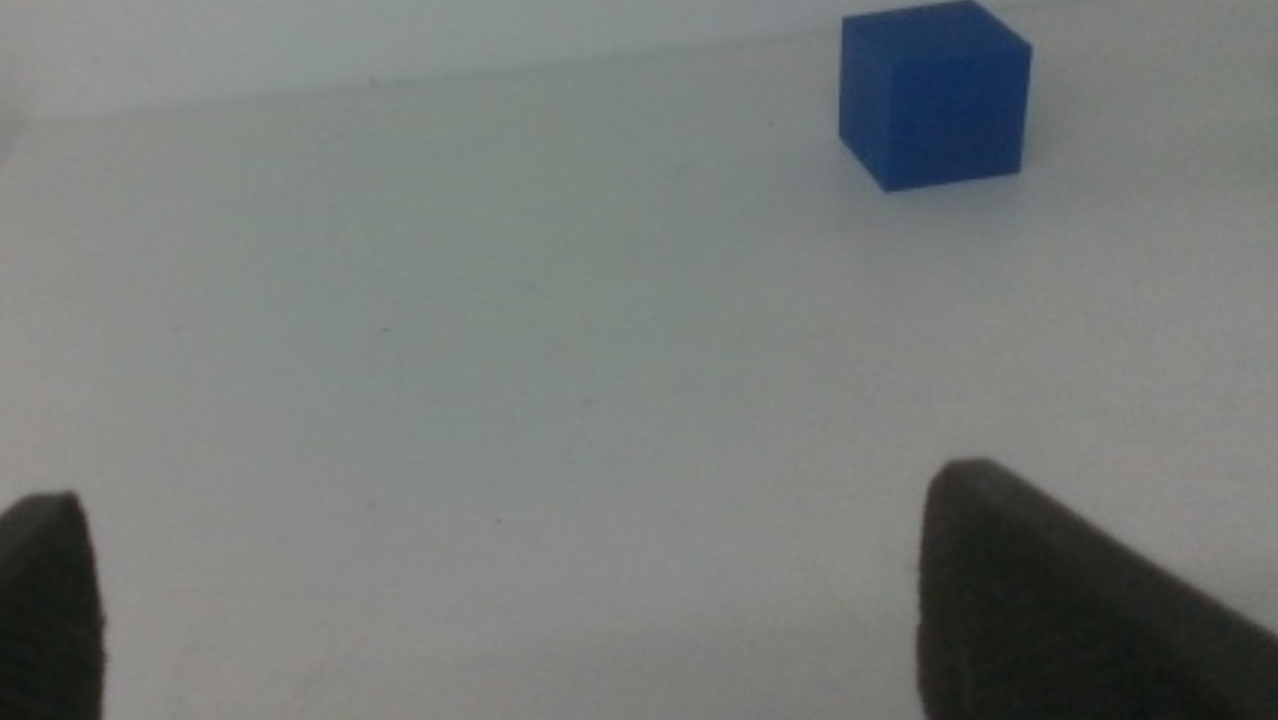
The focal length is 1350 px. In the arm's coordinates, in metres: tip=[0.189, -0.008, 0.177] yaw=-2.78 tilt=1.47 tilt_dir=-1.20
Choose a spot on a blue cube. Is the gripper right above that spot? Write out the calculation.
Blue cube: pixel (933, 100)
Going straight down, the gripper lands: below the image
Gap right in the image ≈ 0.149 m
Gap up in the image ≈ 0.361 m
Image right, in the arm's axes = (cos(yaw), sin(yaw)) = (cos(-2.78), sin(-2.78)) = (-0.935, -0.354)
Image up, in the arm's axes = (-sin(yaw), cos(yaw)) = (0.354, -0.935)
Move = gap right × image right + gap up × image up = 0.149 × (-0.935, -0.354) + 0.361 × (0.354, -0.935) = (-0.012, -0.390) m
Target = tip + move = (0.189, -0.008) + (-0.012, -0.390) = (0.177, -0.398) m
Distance to move = √((-0.012)² + (-0.390)²) = 0.390 m
Lined up (within 0.02 m)? 0.390 ≥ 0.02, so no
